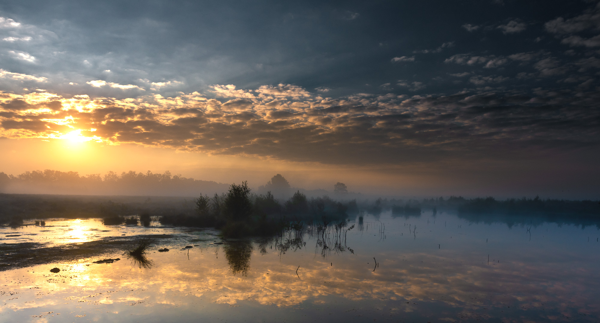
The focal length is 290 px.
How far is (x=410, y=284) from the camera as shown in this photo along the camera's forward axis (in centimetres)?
1253

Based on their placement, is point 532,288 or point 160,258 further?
point 160,258

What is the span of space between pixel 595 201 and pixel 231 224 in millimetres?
84503

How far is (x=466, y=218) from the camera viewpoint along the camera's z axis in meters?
56.3

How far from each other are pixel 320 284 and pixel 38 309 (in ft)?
30.5

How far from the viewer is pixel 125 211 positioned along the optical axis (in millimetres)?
49219

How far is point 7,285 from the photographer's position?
10.7 meters

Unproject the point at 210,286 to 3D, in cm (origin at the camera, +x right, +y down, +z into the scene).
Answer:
(-347, 487, 1146)

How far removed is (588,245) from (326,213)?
33.4 m

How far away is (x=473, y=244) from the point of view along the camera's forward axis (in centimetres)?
2480

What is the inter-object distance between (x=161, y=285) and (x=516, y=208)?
259 ft

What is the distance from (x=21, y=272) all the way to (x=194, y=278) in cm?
734

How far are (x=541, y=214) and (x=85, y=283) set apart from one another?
262 feet

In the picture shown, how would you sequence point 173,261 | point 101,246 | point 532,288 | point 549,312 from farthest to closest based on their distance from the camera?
point 101,246, point 173,261, point 532,288, point 549,312

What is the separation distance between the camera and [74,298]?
9.70 meters

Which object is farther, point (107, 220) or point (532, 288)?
point (107, 220)

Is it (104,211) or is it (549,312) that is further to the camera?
(104,211)

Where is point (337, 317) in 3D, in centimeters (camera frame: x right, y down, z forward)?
(114, 472, 891)

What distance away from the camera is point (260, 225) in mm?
28859

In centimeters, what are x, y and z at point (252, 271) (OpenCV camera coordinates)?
(-226, 522, 1395)

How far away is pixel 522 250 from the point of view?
74.0ft

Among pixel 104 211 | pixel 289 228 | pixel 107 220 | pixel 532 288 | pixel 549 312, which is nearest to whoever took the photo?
pixel 549 312

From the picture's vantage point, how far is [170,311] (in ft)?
29.5
